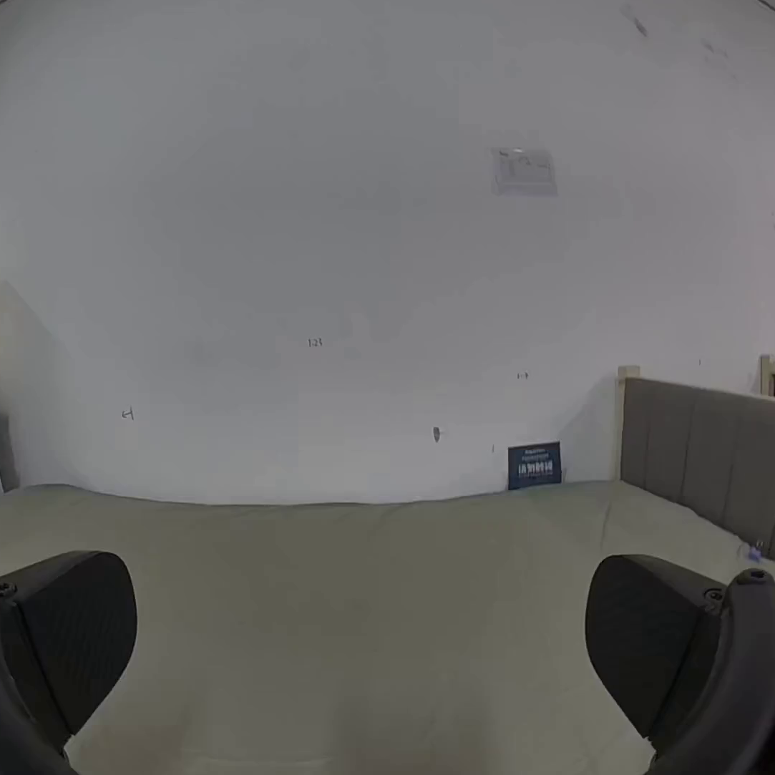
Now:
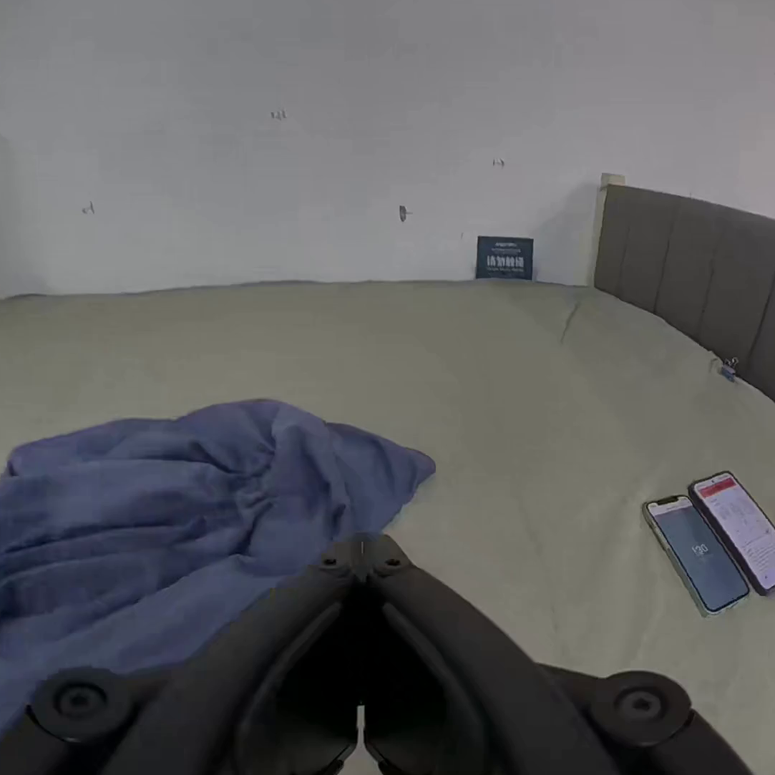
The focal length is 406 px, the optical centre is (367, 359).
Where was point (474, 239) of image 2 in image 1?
[505, 450]
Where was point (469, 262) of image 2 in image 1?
[502, 473]
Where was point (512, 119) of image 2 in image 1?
[532, 330]
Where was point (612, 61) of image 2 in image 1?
[616, 251]
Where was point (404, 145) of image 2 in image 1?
[434, 368]
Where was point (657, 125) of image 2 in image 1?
[662, 303]
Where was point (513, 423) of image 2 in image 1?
[566, 660]
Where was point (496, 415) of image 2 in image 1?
[550, 653]
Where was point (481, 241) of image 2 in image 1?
[512, 452]
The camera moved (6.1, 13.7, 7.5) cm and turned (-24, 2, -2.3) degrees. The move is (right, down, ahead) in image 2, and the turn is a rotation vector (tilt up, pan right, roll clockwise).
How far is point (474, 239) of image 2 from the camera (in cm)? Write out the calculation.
Same point in image 1: (505, 450)
Lens distortion: too large to triangulate
Depth by eye ~ 112.2 cm
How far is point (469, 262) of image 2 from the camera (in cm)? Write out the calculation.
Same point in image 1: (502, 473)
Lens distortion: too large to triangulate
Depth by eye ~ 115.0 cm
